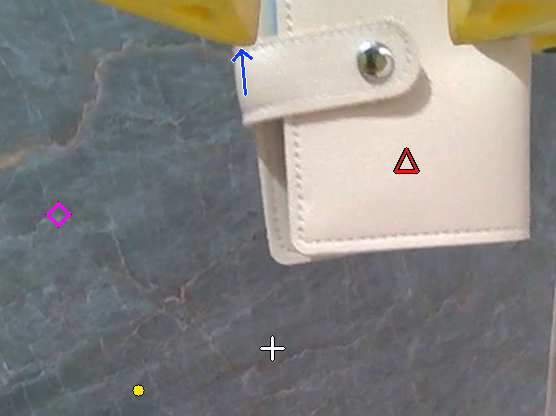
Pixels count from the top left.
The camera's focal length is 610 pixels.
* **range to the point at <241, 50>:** 17.4 centimetres
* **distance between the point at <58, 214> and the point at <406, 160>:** 17.8 centimetres
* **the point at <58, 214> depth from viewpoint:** 28.5 centimetres
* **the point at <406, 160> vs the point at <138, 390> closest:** The point at <406, 160>
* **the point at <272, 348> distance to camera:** 36.6 centimetres
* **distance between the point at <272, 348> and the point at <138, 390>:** 8.6 centimetres
